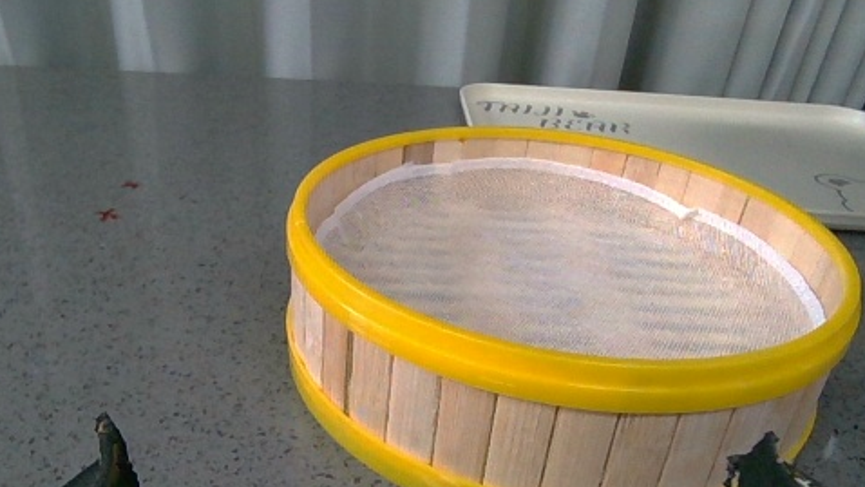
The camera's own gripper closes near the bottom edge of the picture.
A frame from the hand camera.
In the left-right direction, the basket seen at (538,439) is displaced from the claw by forty-three millimetres to the right.
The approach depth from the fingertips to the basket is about ninety-three millimetres.
